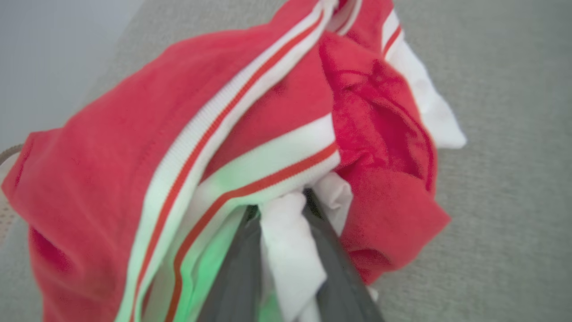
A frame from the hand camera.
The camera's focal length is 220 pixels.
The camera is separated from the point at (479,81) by 14.9 centimetres.
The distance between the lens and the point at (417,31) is 16.9 centimetres.
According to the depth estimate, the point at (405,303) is 10.8 centimetres from the camera.
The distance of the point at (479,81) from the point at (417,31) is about 5.9 centimetres.
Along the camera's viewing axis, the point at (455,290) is 10.8 centimetres out.
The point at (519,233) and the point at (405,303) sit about 7.5 centimetres from each other.
